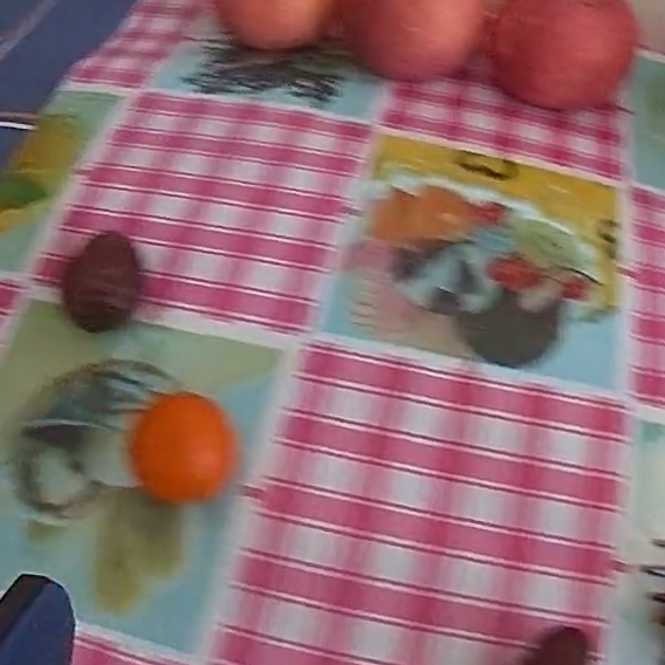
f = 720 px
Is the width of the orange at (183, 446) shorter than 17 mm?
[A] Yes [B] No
B
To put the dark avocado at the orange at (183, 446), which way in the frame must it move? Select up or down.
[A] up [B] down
B
